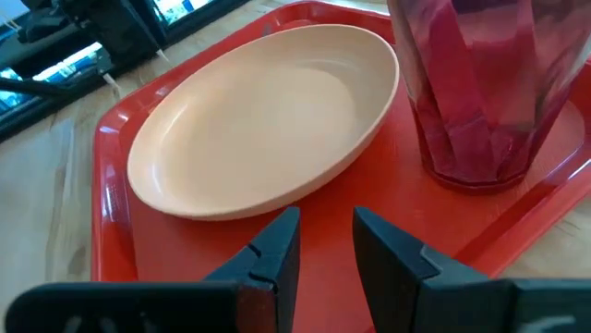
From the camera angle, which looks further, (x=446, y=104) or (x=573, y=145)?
(x=573, y=145)

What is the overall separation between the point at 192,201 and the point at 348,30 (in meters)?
0.217

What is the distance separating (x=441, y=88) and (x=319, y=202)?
0.367 ft

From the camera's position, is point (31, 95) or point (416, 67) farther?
point (31, 95)

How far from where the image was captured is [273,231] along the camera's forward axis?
0.083 meters

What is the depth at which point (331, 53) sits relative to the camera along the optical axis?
31.3cm

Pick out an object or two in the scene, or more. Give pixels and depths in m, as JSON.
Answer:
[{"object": "plate", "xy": [263, 129], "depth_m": 0.286}]

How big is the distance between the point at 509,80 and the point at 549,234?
0.283 feet

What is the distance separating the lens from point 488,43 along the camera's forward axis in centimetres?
11.2

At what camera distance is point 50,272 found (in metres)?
0.260

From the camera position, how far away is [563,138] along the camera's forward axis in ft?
0.606

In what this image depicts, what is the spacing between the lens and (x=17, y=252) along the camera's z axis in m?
0.296

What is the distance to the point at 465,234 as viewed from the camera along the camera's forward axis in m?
0.166

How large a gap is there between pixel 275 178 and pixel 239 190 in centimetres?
3.1

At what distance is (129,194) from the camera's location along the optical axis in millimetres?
296

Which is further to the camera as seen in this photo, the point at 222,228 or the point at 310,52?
the point at 310,52

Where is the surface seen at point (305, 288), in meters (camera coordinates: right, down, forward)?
(0.002, 0.071, 0.176)

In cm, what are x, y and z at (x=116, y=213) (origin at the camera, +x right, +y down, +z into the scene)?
(-16.6, 4.2, 27.0)
